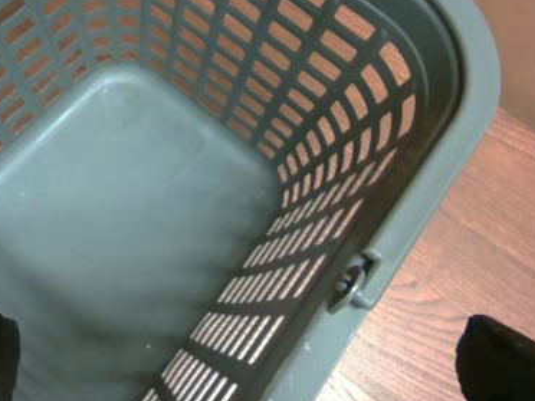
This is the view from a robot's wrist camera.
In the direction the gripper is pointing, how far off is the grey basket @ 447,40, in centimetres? It's 15.2 cm.
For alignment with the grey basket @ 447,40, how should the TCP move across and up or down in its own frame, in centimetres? Go 10.1 cm right and 3.1 cm up.
